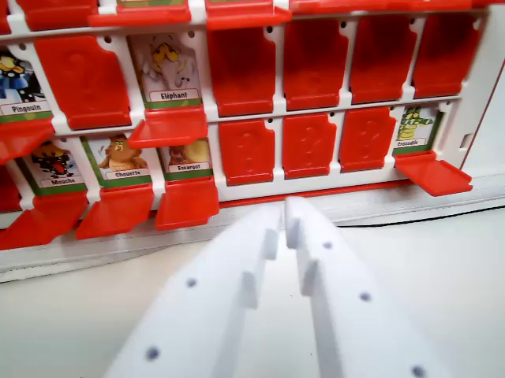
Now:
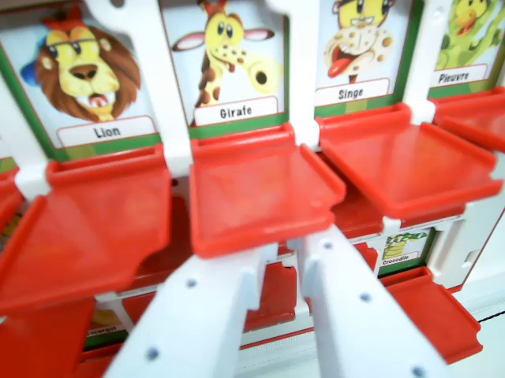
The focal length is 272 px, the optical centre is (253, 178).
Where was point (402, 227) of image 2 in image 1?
[414, 96]
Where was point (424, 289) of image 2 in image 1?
[428, 162]
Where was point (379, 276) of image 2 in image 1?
[394, 154]
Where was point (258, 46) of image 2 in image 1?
out of view
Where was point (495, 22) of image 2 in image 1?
out of view
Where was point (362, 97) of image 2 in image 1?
out of view
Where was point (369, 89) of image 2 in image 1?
out of view
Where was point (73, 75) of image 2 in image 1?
out of view
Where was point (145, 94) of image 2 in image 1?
out of view
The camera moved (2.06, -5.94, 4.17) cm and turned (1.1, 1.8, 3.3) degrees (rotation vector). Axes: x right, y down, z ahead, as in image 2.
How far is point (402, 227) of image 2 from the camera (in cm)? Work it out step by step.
Match in image 1: (414, 96)
Lens distortion: small
With the camera's turn undone = (414, 96) rotated by (-1.1, -1.8, -3.3) degrees = (397, 94)
Parallax in y = 94 - 227 = -133 px
Pixels from centre = 94 - 178 = -84 px
Depth = (focal length × move down - pixels from centre × move ahead) / parallax = (272 × (-5.94) - (-84) × 4.17) / (-133) = (-1615.68 - (-350.28)) / (-133) = -1265.4 / (-133) = 9.5 cm
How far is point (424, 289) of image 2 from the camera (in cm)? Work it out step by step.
Match in image 1: (428, 162)
Lens distortion: small
With the camera's turn undone = (428, 162) rotated by (-1.1, -1.8, -3.3) degrees = (415, 158)
Parallax in y = 158 - 289 = -131 px
Pixels from centre = 158 - 178 = -20 px
Depth = (focal length × move down - pixels from centre × move ahead) / parallax = (272 × (-5.94) - (-20) × 4.17) / (-131) = (-1615.68 - (-83.4)) / (-131) = -1532.28 / (-131) = 11.7 cm
